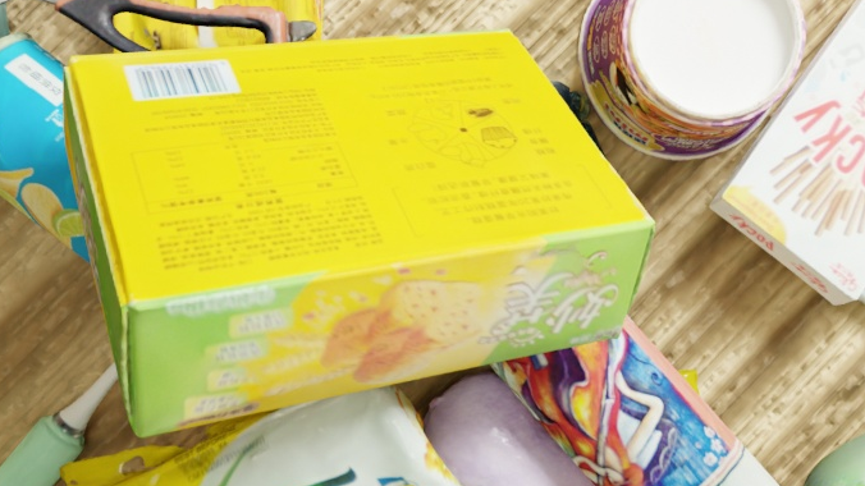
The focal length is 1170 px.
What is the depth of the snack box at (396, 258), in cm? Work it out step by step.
Edge pixels: (84, 224), (653, 224)
Physical span ~ 24.2 cm
Apparent span = 653 - 84 = 569 px
Distance = focal length * physical span / apparent span = 1170 * 24.2 / 569 = 49.8 cm
